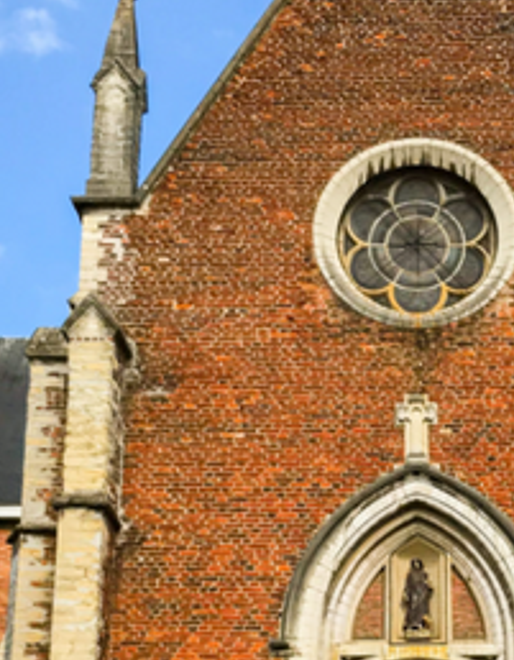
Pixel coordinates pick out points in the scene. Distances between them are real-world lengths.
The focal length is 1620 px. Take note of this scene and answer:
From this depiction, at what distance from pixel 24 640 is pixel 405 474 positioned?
4331 mm

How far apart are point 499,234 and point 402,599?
428cm

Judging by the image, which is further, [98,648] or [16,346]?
[16,346]

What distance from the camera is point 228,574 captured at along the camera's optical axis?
17041 millimetres

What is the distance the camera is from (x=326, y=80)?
1909cm

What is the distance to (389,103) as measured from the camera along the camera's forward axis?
1886 cm

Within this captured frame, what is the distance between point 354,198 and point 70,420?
4270 millimetres

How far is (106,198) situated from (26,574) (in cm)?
438

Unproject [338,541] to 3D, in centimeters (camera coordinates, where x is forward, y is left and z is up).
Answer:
(1701, -86, -223)

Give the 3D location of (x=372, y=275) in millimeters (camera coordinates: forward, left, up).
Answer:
(18534, -1313, 628)

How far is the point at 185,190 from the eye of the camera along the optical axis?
61.4ft

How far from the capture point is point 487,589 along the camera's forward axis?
665 inches

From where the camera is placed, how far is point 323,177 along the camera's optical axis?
61.1 feet

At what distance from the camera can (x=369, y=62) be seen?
62.6ft

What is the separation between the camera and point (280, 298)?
59.5ft

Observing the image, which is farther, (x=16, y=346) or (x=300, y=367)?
(x=16, y=346)

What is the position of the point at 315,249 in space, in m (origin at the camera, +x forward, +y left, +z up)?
(18.28, -0.66, 0.90)

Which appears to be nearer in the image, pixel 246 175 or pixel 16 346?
pixel 246 175

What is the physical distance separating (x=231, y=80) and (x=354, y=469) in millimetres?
4983

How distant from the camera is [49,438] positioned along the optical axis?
698 inches

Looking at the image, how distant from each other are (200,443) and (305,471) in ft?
3.92
